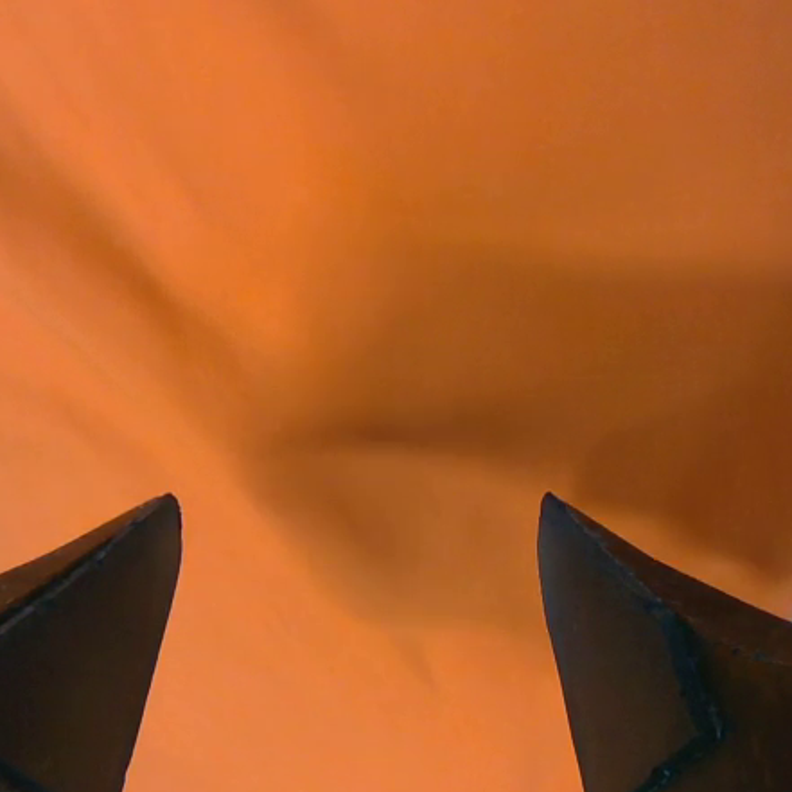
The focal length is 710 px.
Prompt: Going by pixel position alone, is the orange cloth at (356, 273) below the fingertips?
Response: no

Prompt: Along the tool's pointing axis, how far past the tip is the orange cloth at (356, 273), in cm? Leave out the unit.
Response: 4.1

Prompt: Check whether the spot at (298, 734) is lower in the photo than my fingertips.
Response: yes

